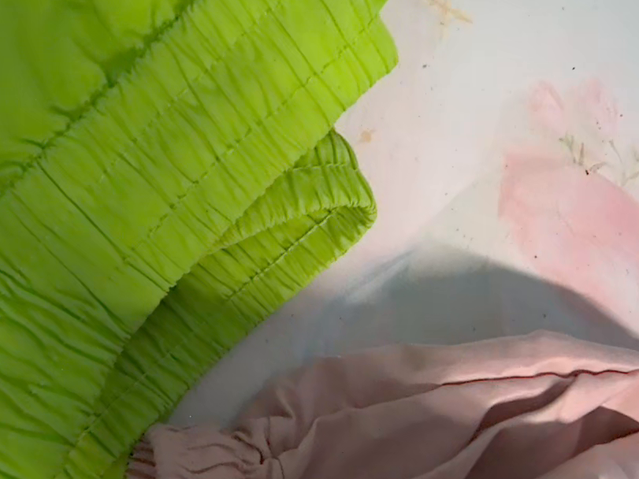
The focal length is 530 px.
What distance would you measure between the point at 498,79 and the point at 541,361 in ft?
0.423

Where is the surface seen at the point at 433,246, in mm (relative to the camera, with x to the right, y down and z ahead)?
(50, 6, 239)

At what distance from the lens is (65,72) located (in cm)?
14.7

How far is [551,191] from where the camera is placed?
0.907 ft

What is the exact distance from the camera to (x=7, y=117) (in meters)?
0.136

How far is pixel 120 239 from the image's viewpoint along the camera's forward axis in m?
0.147

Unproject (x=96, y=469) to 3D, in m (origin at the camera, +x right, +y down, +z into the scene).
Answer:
(-0.068, 0.065, 0.150)

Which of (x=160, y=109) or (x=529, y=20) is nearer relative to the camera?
(x=160, y=109)

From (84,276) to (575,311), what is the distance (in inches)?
9.08

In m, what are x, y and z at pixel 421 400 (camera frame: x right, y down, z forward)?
(0.039, 0.059, 0.197)

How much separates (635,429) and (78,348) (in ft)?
0.790

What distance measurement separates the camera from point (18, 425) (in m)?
0.124

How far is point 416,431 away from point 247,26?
0.139 metres

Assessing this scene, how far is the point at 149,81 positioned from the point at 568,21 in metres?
0.238

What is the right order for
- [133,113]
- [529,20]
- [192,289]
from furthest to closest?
[529,20]
[192,289]
[133,113]

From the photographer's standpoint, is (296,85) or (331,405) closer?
(296,85)

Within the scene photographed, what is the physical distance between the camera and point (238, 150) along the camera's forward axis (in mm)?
158

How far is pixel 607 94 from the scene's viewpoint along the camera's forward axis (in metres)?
0.306

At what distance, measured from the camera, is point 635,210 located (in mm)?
300

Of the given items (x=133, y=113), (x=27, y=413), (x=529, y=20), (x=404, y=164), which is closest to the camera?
(x=27, y=413)

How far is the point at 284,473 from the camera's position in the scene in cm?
17.5

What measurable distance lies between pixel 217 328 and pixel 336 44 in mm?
89

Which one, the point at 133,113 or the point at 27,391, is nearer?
the point at 27,391
